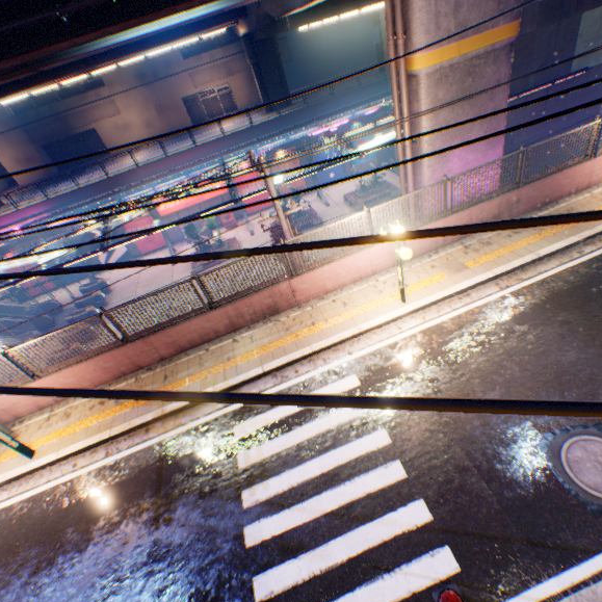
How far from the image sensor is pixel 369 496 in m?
6.06

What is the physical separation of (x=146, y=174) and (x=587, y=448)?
103 ft

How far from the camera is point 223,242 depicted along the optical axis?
2746 cm

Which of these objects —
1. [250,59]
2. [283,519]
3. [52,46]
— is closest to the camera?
[283,519]

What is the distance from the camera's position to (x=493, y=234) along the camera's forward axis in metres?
10.4

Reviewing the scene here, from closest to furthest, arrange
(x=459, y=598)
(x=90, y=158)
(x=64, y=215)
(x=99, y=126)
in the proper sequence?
(x=459, y=598), (x=64, y=215), (x=99, y=126), (x=90, y=158)

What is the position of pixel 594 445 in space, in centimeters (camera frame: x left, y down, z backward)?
(-511, 252, -563)

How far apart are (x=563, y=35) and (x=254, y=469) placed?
2741cm

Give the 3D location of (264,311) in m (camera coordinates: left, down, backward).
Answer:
(1.09, 0.31, -10.12)

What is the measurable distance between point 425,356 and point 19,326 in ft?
97.4

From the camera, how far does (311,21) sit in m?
16.9

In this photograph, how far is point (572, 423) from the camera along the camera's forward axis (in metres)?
5.98

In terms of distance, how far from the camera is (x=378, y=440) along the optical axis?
6772 millimetres

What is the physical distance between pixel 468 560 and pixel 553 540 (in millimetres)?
1307

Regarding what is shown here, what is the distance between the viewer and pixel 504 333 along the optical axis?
7.82 m

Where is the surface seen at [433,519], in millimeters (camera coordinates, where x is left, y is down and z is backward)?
(-2223, 3662, -5527)

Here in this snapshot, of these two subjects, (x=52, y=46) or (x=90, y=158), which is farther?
(x=90, y=158)

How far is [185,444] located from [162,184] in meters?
19.3

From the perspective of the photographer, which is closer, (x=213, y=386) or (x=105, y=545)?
(x=105, y=545)

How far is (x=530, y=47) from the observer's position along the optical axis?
60.9 feet

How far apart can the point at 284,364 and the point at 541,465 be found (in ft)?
18.7

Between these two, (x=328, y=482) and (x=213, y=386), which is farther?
(x=213, y=386)

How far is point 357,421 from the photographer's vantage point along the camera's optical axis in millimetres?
7209
